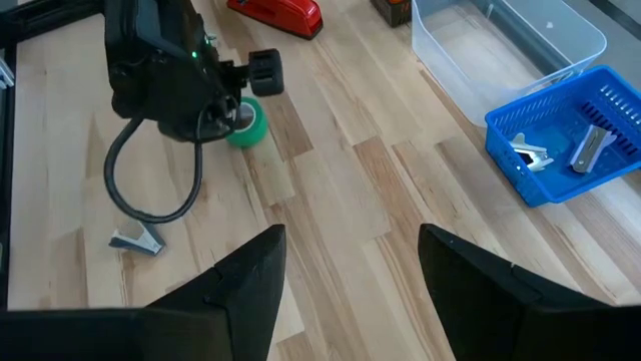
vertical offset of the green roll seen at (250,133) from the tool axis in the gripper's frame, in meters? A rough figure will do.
0.03 m down
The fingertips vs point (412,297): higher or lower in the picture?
higher
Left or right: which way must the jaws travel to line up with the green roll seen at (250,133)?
left
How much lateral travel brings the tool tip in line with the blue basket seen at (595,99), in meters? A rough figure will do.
0.30 m to the right
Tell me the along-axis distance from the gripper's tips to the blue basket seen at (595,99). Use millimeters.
287 mm
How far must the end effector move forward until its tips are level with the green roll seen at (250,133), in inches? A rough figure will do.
12 in
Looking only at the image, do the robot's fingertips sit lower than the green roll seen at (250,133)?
yes
